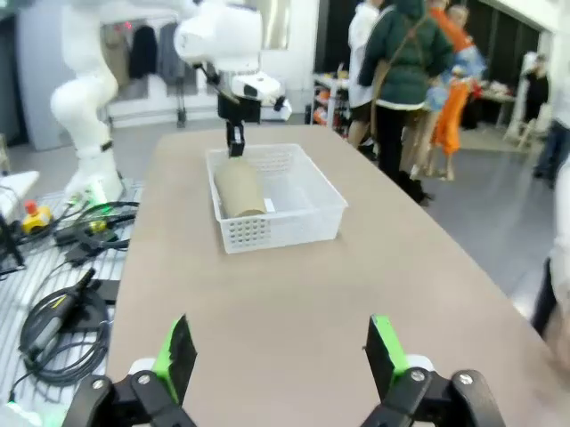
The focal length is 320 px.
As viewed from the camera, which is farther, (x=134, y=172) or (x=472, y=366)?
(x=134, y=172)

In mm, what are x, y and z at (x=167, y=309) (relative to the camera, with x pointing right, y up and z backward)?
(-163, -115, -413)

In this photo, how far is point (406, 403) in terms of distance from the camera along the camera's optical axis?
0.254 ft

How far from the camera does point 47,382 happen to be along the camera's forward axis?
41.1 centimetres

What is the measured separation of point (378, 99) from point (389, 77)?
0.155 metres

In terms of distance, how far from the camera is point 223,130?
3.423 feet

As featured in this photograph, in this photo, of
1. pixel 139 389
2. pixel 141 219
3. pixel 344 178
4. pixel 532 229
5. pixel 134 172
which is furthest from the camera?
pixel 134 172

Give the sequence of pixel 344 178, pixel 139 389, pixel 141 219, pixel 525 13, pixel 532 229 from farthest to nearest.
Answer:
pixel 525 13 > pixel 532 229 > pixel 344 178 > pixel 141 219 > pixel 139 389

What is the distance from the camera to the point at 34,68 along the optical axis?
8.927 ft

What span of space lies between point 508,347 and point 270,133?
900mm

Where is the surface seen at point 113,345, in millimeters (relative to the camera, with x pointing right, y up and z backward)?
(-221, -154, -352)

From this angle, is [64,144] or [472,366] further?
[64,144]

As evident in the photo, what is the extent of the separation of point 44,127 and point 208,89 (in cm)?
224.8

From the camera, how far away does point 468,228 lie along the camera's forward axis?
210.9cm

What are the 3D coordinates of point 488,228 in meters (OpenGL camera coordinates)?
(1.527, -0.025, -2.119)

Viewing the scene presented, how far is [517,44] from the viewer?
12.769 feet

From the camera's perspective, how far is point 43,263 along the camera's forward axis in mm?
660

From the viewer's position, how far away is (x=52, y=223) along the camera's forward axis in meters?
0.725

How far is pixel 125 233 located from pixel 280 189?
42.8cm

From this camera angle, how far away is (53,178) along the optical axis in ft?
8.482

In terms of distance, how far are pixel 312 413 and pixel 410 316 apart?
0.651 ft

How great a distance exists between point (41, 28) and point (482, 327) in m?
4.533

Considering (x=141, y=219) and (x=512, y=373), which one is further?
(x=141, y=219)
